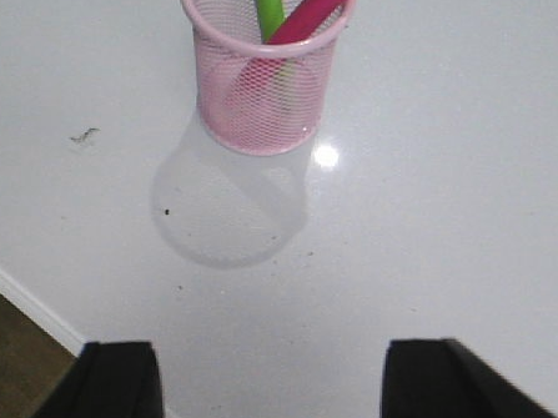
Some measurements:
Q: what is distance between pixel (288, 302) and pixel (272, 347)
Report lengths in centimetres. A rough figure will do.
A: 3 cm
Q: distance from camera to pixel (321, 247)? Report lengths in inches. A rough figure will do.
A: 14 in
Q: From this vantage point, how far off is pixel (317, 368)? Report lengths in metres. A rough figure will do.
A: 0.32 m
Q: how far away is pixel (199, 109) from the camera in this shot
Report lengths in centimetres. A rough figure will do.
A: 39 cm
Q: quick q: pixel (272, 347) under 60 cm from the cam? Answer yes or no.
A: Yes
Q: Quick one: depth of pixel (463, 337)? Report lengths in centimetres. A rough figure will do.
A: 34 cm
